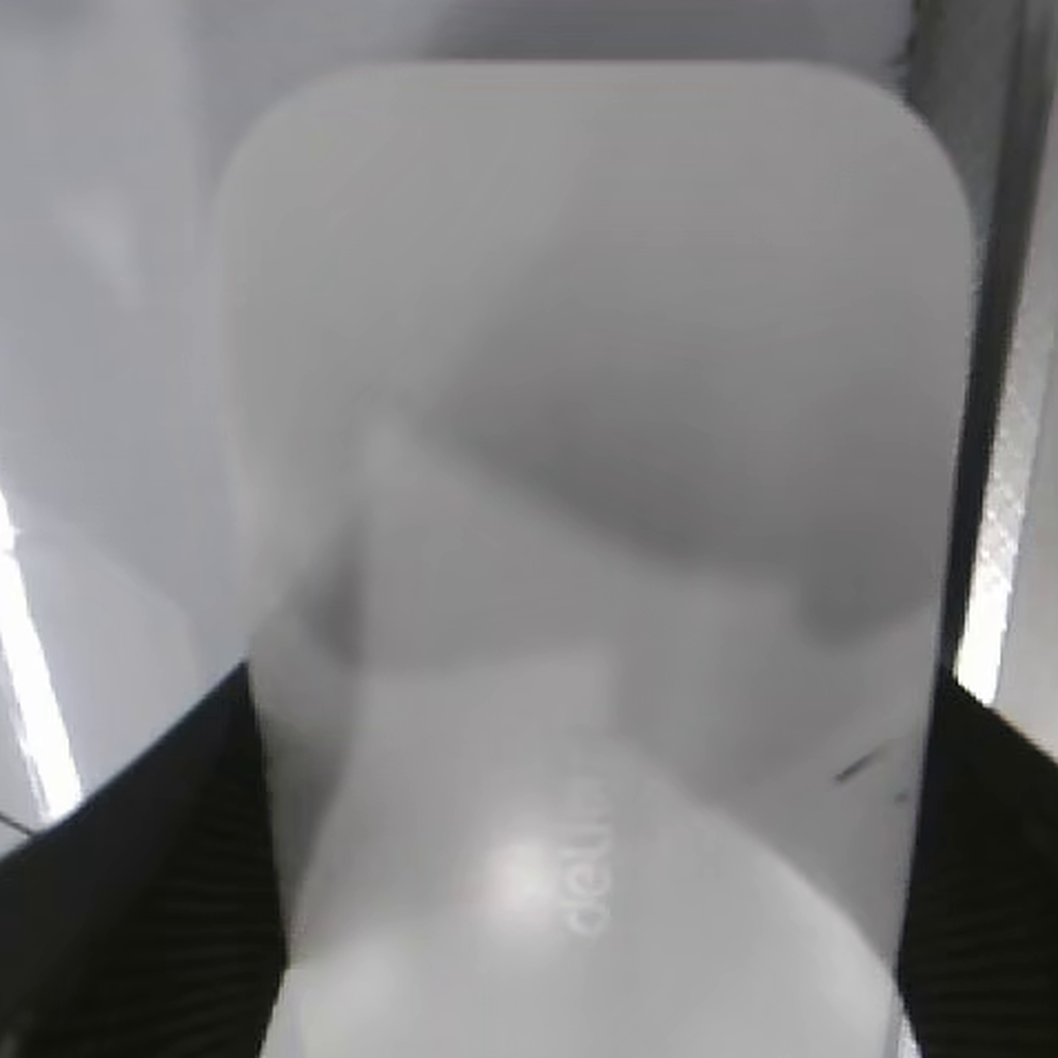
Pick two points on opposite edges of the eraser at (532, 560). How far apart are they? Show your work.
Actual size ~ 6.0 cm
Edges: (256, 560), (945, 560)
Size in the image = 945 - 256 = 689 px
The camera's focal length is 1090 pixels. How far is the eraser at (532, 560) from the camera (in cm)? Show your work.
Distance = focal length * actual size / size in the image = 1090 * 6.0 / 689 = 9.5 cm
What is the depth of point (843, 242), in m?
0.09
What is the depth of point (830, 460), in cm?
9.1
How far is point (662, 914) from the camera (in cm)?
10.4
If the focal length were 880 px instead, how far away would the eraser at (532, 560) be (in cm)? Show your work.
Distance = focal length * actual size / size in the image = 880 * 6.0 / 689 = 7.7 cm
